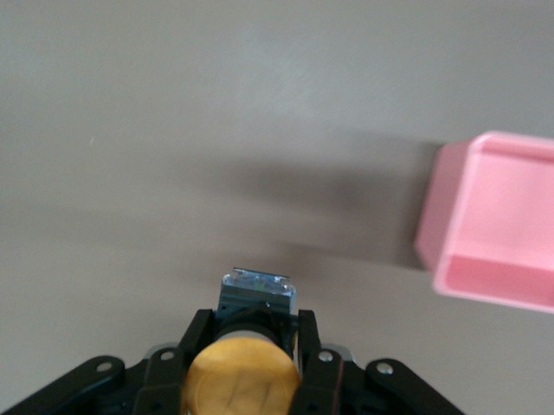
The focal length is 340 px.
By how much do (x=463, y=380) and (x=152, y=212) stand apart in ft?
1.092

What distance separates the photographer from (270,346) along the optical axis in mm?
111

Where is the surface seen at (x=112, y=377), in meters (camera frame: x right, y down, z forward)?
(-0.052, 0.053, 0.105)

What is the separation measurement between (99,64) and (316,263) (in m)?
0.252

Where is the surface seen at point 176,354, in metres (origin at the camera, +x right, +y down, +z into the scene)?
(-0.036, 0.051, 0.117)

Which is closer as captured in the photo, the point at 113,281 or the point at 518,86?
the point at 518,86

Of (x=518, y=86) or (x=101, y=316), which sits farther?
(x=101, y=316)

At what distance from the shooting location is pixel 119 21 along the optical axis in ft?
0.887

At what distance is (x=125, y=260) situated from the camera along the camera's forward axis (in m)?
0.315

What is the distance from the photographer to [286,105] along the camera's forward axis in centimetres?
27.5

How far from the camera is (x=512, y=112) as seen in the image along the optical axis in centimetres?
26.5

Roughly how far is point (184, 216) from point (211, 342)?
6.67 inches

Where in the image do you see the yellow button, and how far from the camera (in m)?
(243, 377), 0.106 m

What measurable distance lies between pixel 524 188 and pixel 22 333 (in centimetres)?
49.1

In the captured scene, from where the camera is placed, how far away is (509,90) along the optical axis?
10.28 inches

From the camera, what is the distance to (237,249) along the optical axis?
305 mm

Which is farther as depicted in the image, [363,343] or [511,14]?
[363,343]

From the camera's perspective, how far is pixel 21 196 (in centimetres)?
30.9
